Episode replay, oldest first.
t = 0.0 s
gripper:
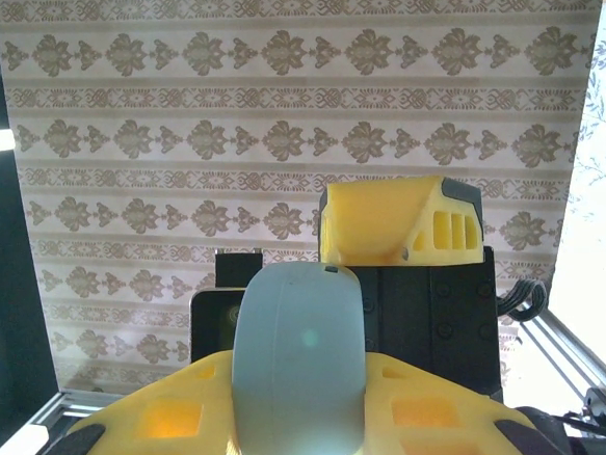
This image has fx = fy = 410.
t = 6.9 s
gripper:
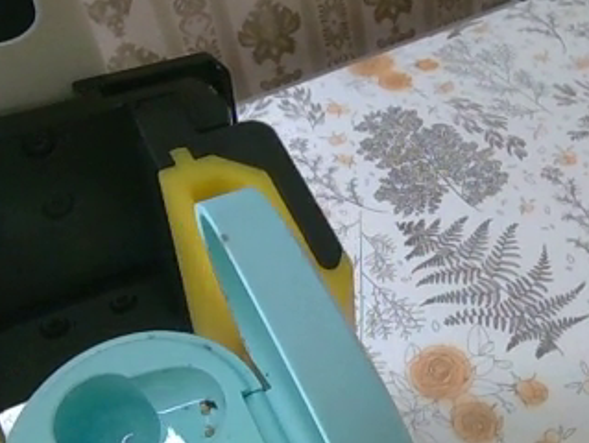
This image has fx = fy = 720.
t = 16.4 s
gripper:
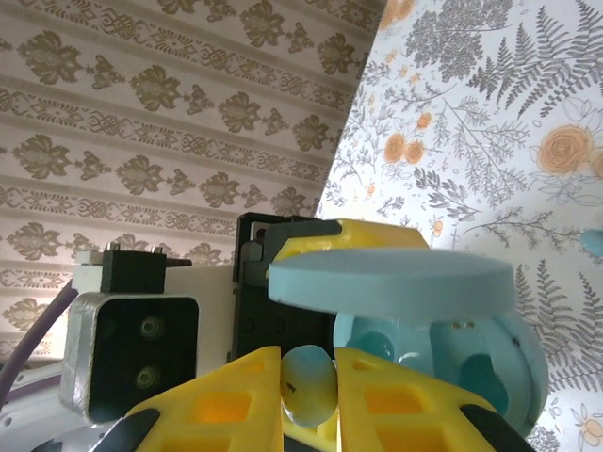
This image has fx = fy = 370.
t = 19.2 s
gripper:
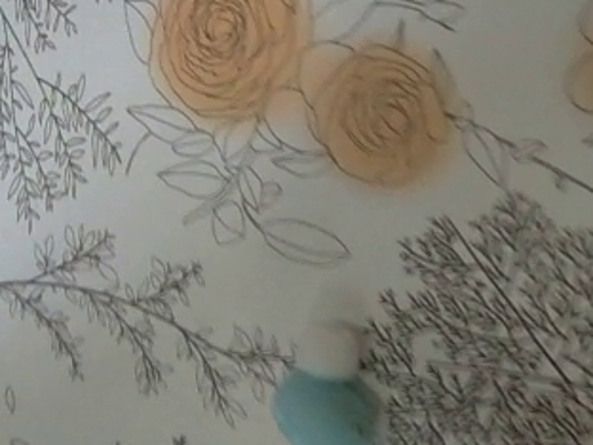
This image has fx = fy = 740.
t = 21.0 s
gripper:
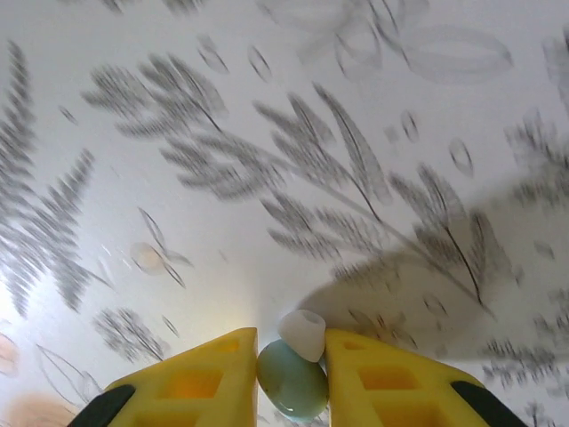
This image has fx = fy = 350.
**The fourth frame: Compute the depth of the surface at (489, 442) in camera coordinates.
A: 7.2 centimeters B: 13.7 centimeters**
B: 13.7 centimeters

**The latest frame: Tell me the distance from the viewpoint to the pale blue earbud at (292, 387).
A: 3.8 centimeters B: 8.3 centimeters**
B: 8.3 centimeters

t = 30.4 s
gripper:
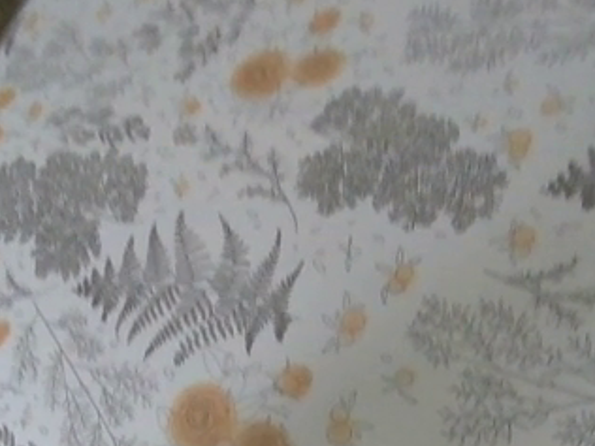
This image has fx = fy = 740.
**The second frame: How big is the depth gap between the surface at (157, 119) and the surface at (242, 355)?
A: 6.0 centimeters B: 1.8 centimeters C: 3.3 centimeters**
C: 3.3 centimeters

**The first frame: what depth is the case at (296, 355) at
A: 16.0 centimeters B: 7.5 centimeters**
B: 7.5 centimeters

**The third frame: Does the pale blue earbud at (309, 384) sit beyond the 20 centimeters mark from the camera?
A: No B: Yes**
A: No

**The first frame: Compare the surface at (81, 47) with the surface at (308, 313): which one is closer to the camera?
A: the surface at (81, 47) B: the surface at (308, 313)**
B: the surface at (308, 313)

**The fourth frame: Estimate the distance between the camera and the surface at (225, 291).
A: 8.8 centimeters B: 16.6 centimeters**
B: 16.6 centimeters

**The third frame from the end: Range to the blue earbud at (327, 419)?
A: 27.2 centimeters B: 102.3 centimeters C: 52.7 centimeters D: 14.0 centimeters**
D: 14.0 centimeters

